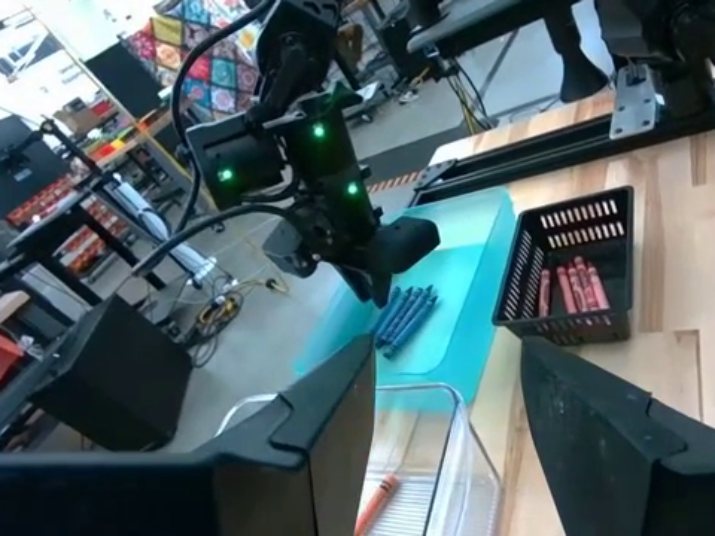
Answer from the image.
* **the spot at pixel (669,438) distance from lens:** 0.06 m
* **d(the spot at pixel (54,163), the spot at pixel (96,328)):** 1.36 m
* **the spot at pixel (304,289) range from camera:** 2.70 m
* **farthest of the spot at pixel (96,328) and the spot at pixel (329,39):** the spot at pixel (96,328)
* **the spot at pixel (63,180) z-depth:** 3.10 m
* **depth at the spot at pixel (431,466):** 0.39 m
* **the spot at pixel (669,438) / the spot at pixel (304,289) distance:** 2.67 m
